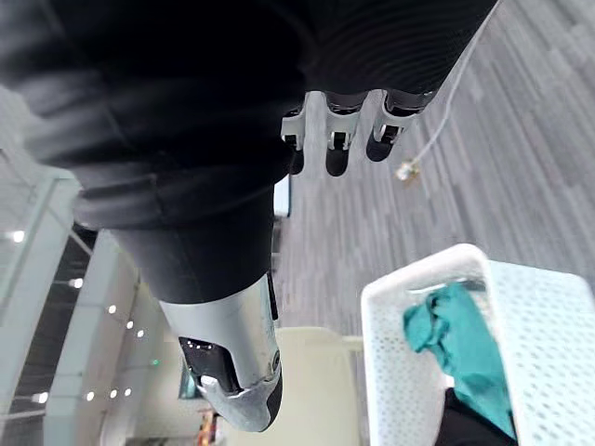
(1) I'm trying to figure out how much farther back pixel (527, 138) is than pixel (325, 70). Any idea, in cm? Digits only.
Solution: 67.7
(2) Between pixel (162, 284) and pixel (416, 314), which is nearer the lens?
Solution: pixel (162, 284)
(3) What's the camera depth reading for pixel (376, 345), in cm? Digits only.
Solution: 39.9
(4) What is the depth value of pixel (493, 384), in cm? Digits only.
Solution: 28.9
(5) How far is pixel (193, 176) from where the picture was taken, in cm? Digits only.
Solution: 4.7
